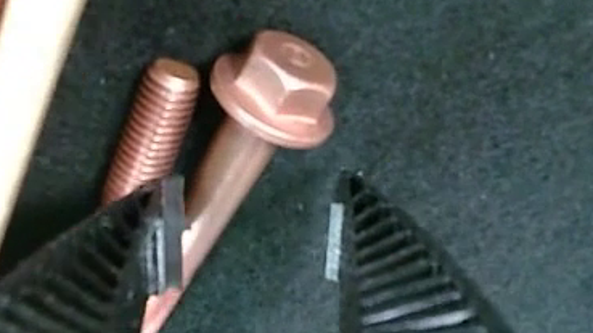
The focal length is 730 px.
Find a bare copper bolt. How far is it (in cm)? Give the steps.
Pixel: (169, 84)
Endpoints: (126, 126), (181, 145)
Span in pixels = sqrt((181 - 126)^2 + (145 - 126)^2) = 58 px
Physical span ≈ 1.2 cm
Distance from the camera = focal length * physical span / span in pixels = 730 * 1.2 / 58 = 15.1 cm
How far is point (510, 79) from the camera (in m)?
0.162
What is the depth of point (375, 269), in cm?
10.0
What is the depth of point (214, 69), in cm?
14.7
